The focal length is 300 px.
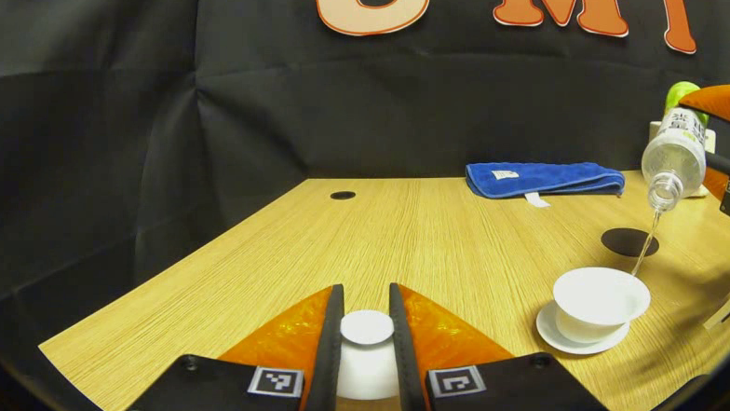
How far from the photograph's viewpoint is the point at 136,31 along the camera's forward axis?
367 mm

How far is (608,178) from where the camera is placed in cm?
46.0

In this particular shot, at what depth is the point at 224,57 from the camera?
589 millimetres

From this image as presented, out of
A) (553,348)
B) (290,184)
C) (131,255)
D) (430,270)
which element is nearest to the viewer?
(553,348)

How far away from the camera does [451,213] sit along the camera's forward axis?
1.725ft

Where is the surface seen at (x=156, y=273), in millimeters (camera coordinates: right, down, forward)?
(-431, 181, 503)

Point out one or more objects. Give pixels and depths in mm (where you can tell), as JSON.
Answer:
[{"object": "wooden table", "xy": [417, 233], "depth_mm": 465}, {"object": "white teacup lid", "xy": [368, 359], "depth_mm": 101}, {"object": "dark round coaster", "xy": [628, 240]}, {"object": "uncovered white teacup", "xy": [596, 300]}, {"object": "bottle", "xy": [672, 157]}, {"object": "folded blue towel", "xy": [547, 178], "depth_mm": 560}]

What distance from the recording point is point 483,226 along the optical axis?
1.520ft

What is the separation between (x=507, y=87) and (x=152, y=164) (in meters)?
0.80

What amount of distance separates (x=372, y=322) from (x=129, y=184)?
0.56 metres

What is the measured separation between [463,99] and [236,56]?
563 millimetres

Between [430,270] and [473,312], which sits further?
[430,270]

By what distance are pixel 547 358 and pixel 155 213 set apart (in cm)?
66.2

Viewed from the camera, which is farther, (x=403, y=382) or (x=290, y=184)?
(x=290, y=184)

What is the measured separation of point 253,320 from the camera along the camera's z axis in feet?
0.84

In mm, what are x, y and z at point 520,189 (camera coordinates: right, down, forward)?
(325, -28, 563)

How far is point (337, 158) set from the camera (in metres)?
0.74

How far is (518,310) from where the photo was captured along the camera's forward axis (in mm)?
252
